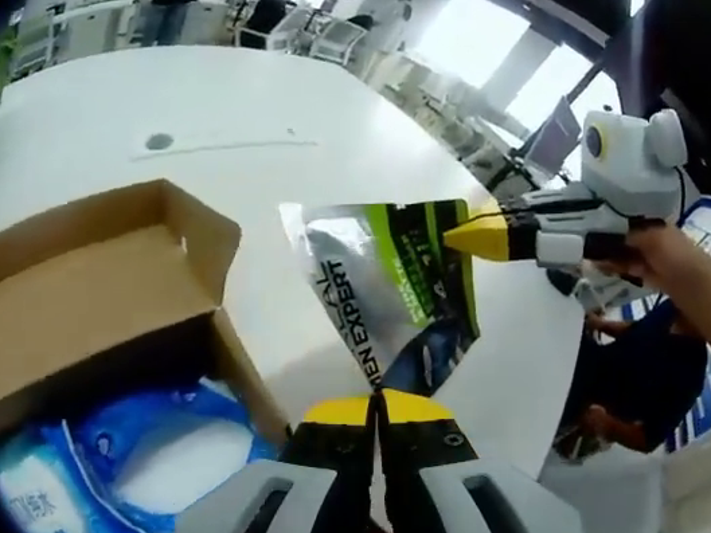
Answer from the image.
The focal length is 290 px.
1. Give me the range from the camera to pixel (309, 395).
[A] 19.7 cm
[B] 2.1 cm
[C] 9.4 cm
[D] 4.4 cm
A
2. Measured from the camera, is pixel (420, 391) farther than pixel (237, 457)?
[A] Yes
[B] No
A
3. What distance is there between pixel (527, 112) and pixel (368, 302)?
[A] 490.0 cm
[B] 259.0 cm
A
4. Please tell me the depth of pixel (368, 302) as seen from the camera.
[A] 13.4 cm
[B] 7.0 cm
A
